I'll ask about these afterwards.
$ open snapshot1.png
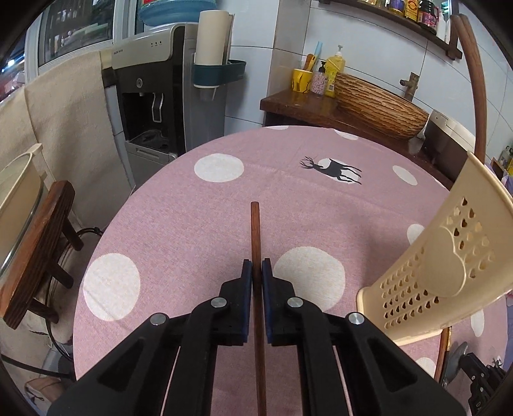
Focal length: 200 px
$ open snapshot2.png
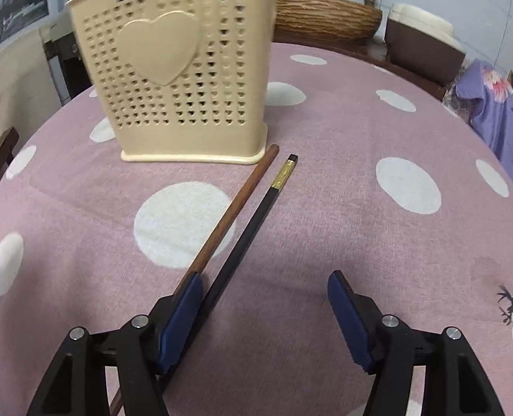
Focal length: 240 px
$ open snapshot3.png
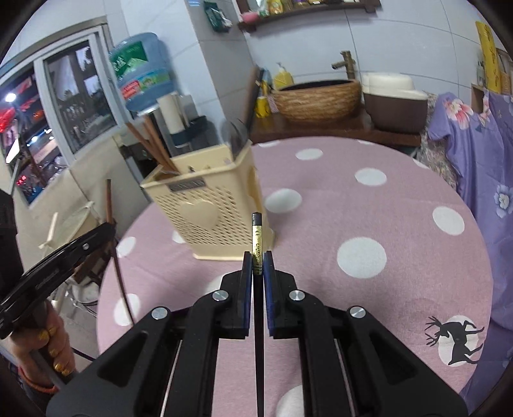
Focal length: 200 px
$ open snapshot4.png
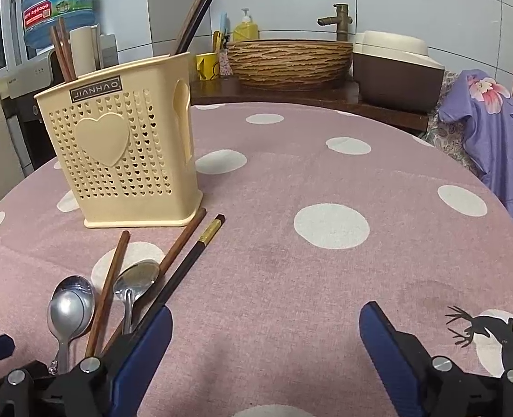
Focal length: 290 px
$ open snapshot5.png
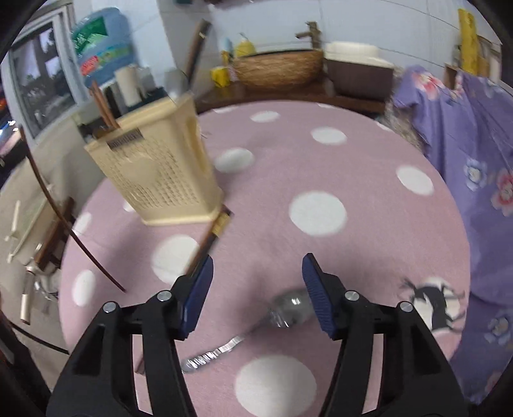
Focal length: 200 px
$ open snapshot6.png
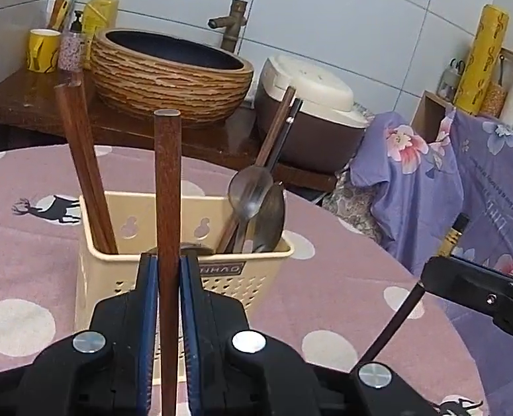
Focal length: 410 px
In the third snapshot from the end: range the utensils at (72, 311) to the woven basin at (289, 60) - 27.5 inches
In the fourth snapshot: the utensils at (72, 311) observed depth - 6.7 inches
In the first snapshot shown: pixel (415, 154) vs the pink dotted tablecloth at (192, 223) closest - the pink dotted tablecloth at (192, 223)
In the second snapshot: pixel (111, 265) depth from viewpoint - 5.1 inches
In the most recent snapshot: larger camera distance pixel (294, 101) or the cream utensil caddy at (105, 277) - pixel (294, 101)
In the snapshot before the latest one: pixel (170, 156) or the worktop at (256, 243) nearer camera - pixel (170, 156)
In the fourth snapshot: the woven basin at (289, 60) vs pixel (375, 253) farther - the woven basin at (289, 60)
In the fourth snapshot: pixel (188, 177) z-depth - 10.5 inches
